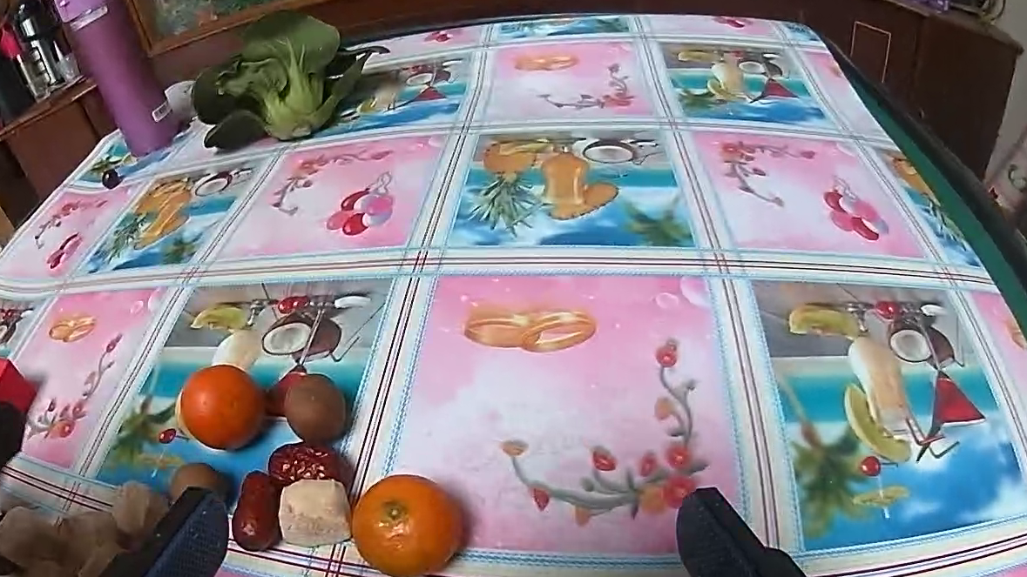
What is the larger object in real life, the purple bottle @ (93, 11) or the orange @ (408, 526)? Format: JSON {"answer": "purple bottle"}
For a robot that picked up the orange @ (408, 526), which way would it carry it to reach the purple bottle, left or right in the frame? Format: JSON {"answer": "left"}
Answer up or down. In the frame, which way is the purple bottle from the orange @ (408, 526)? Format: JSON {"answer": "up"}
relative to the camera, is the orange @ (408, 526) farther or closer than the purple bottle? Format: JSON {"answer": "closer"}
